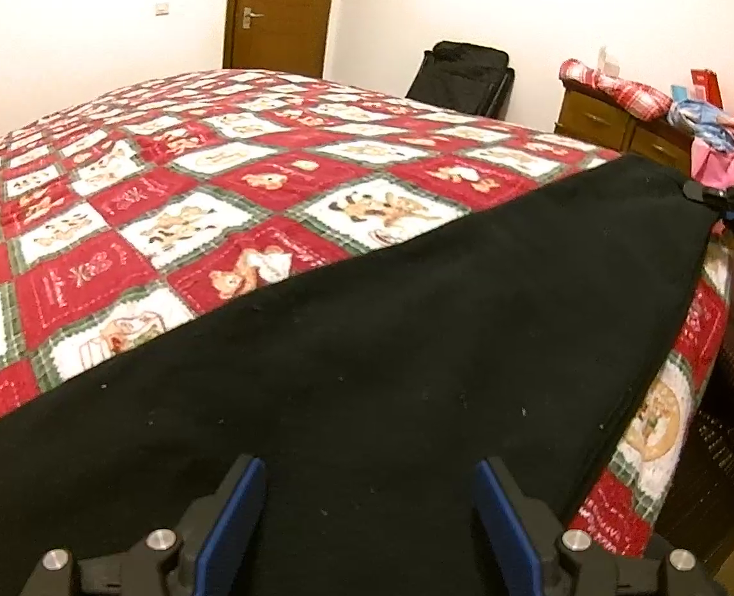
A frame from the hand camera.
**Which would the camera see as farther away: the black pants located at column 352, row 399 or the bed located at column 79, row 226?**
The bed, it's more distant.

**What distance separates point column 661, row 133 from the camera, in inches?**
About 44.7 in.

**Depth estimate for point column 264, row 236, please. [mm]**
Estimated at 228 mm.

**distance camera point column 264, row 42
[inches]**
Close to 87.6 in.

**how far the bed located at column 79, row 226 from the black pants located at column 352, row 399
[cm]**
They're about 26.5 cm apart.

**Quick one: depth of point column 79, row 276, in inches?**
7.5 in, roughly.

